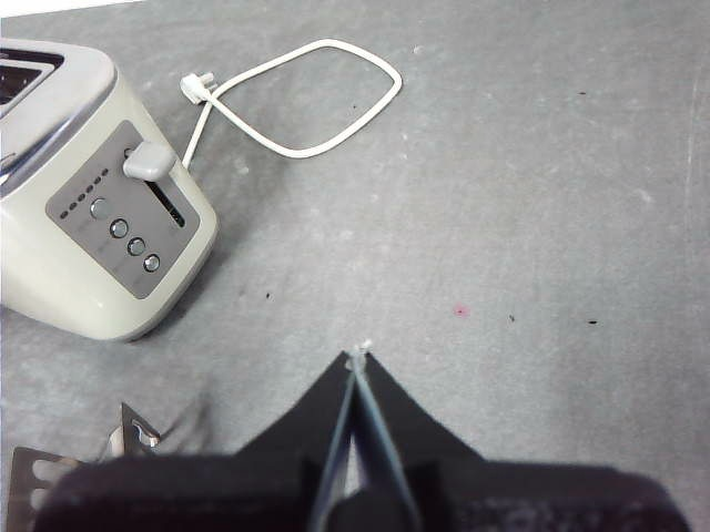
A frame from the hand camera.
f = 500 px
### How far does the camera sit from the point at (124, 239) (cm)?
35.1

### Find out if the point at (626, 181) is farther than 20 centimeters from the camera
yes

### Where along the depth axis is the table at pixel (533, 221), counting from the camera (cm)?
40.7

